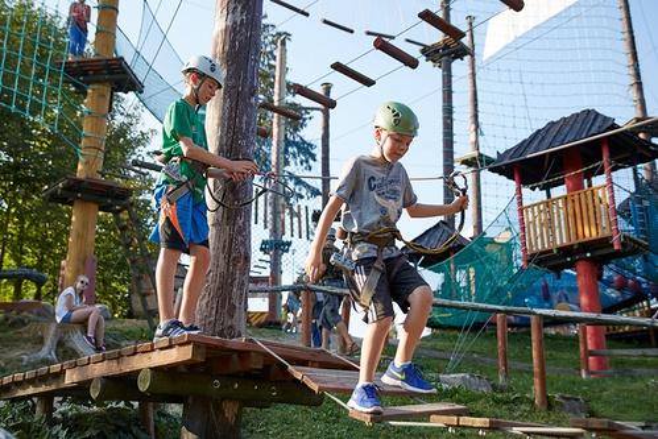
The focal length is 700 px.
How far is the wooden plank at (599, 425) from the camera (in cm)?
329.4
